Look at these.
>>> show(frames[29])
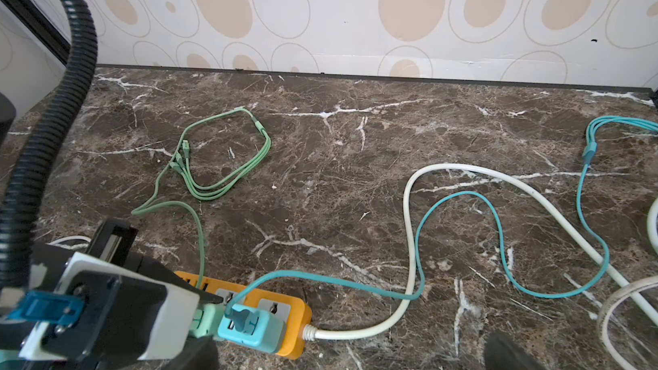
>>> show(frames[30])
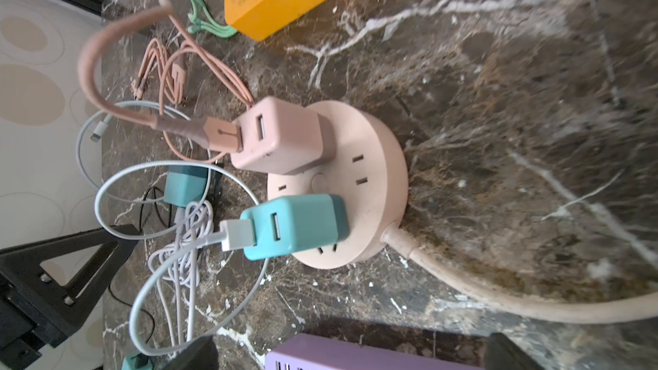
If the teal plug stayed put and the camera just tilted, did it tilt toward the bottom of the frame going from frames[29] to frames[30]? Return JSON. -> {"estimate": "yes"}
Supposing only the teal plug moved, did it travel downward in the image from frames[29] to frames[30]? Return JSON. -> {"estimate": "no"}
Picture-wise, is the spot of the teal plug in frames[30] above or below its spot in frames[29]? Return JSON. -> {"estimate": "above"}
